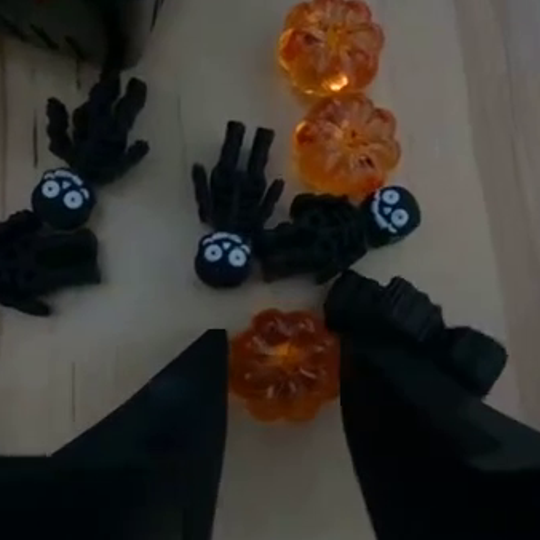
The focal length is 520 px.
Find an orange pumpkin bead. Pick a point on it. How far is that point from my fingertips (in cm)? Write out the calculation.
Where the fingertips would meet: pixel (282, 350), depth ≈ 10.9 cm
Orange pumpkin bead: pixel (347, 149), depth ≈ 11.1 cm
Ahead = object depth − fingertip depth = 11.1 − 10.9 = 0.2 cm
Right of the fingertips ≈ 1.4 cm
Down from the fingertips ≈ -4.3 cm
Distance = √(ahead² + right² + down²) = √(0.2² + 1.4² + (-4.3)²) = 4.5 cm
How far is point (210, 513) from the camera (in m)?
0.084
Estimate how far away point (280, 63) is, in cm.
11.7
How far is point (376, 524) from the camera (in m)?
0.085
